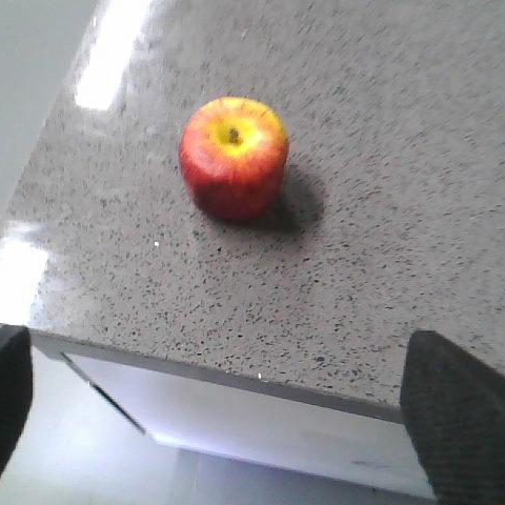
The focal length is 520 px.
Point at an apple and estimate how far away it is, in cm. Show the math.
Position in the image: (235, 144)
Edges: (220, 218), (243, 98)
Size in pixels = √((243 − 220)² + (218 − 98)²) = 122 px
True size ≈ 7.4 cm
Depth = focal length × true size / size in pixels = 520 × 7.4 / 122 = 31.5 cm
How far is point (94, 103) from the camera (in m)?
0.398
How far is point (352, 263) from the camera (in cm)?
33.2
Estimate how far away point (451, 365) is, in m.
0.096
